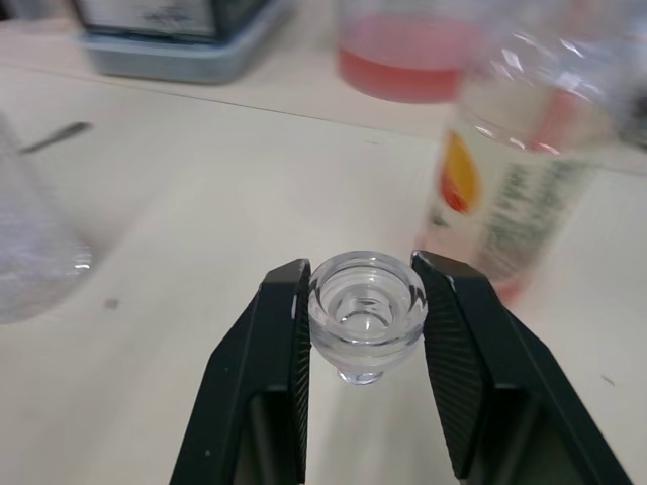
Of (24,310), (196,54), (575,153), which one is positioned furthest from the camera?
(196,54)

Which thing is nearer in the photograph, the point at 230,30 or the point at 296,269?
the point at 296,269

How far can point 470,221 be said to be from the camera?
0.550ft

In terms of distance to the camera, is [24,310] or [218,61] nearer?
[24,310]

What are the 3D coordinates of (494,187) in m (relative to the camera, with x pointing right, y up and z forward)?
(0.066, 0.019, 0.155)

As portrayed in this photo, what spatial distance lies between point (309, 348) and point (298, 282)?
1.5 centimetres

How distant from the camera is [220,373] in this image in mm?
62

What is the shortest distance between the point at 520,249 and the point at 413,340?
116mm

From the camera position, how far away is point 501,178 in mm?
152

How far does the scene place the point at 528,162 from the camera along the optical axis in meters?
0.145

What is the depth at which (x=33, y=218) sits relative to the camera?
0.197 metres

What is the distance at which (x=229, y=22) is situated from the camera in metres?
0.398

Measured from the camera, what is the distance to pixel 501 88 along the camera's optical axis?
5.61 inches

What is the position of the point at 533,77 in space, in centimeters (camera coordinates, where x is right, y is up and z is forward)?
(7.2, 5.5, 13.6)

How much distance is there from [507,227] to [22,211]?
22.3 cm

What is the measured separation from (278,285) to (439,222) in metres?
0.123

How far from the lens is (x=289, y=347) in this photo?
0.063 metres
